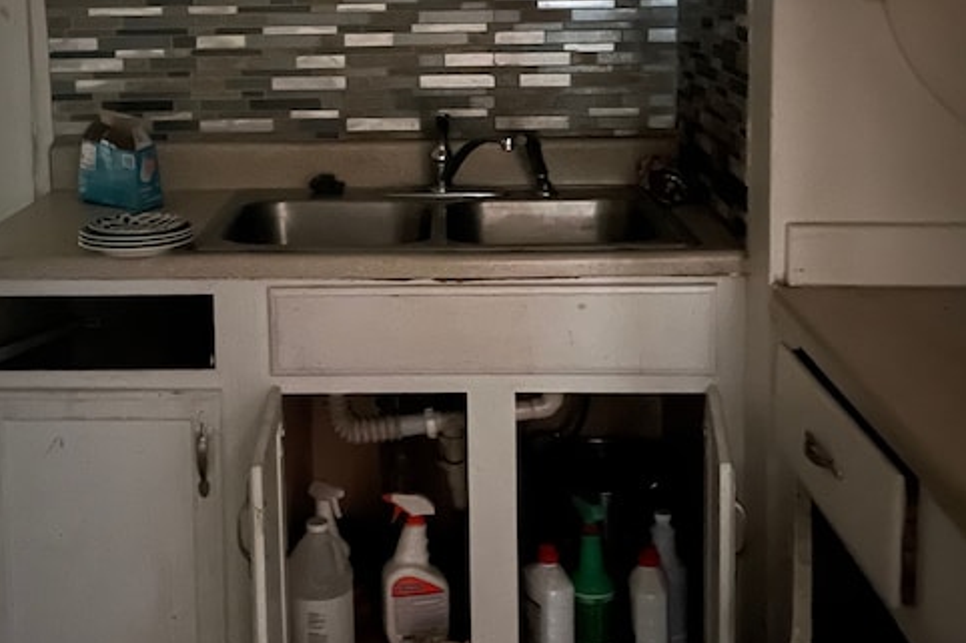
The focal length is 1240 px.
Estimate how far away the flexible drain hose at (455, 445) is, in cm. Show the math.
Edges: (326, 408), (564, 405)
Real span ≈ 39.6 cm
Span in the image = sqrt((564 - 326)^2 + (408 - 405)^2) = 238 px
Depth = focal length * real span / span in the image = 1240 * 39.6 / 238 = 206.3 cm
